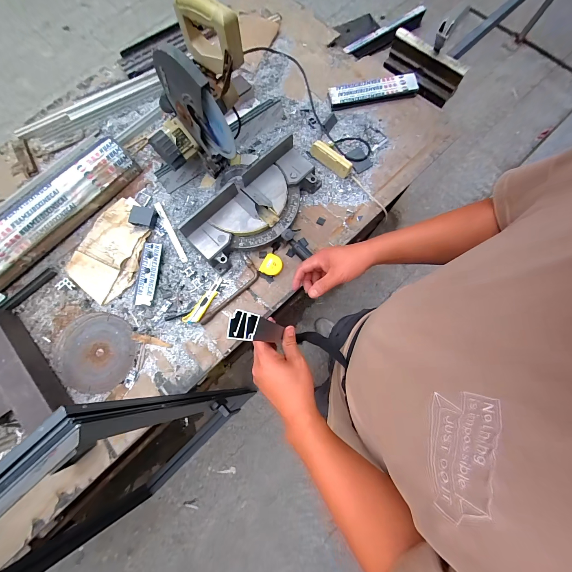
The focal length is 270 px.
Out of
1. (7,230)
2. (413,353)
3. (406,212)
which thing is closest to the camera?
(413,353)

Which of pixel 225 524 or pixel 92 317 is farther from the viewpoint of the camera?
pixel 225 524

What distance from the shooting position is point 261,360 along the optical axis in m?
0.418

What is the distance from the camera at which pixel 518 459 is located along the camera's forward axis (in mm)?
171

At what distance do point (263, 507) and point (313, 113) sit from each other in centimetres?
180.1

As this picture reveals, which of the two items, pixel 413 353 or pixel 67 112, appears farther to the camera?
pixel 67 112

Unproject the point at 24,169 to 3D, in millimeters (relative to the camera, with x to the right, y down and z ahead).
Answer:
(-939, -416, 962)

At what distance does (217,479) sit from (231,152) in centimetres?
147.3

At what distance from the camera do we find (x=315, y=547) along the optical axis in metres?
1.302

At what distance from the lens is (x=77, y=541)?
2.987ft

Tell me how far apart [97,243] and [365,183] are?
3.170ft

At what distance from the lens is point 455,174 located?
1840mm

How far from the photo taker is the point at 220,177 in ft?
2.868

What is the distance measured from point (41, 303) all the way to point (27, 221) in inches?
10.51

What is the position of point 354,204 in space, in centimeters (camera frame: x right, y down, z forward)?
(24.4, -29.1, 95.6)

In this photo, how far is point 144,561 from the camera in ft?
4.174

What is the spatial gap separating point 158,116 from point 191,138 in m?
0.361

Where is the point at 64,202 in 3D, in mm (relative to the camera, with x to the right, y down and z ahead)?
(-709, -268, 859)

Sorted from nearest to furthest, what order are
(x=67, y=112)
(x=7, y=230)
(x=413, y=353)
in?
(x=413, y=353)
(x=7, y=230)
(x=67, y=112)

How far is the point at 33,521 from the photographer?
0.726m

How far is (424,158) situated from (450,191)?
1.011 meters

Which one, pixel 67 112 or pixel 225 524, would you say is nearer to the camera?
pixel 67 112

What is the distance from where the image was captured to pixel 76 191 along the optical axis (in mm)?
869
